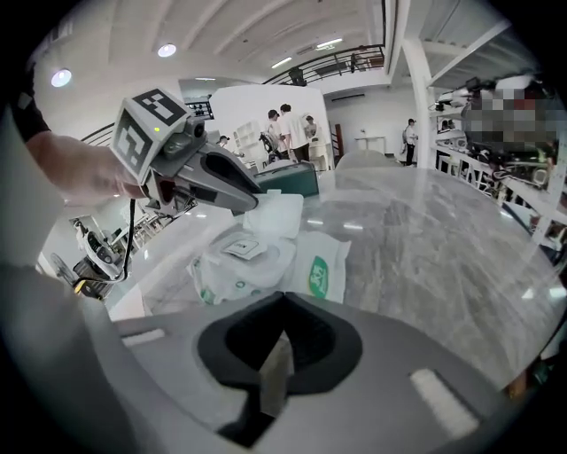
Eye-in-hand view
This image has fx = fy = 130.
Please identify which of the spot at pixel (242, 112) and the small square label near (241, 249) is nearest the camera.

small square label near (241, 249)

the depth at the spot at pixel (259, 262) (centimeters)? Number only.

13.4

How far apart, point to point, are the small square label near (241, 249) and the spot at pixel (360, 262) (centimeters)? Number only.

14.6

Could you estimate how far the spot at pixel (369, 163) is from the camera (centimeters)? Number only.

60.5

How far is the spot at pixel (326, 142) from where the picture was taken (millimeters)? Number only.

2871

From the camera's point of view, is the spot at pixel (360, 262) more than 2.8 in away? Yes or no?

Yes.

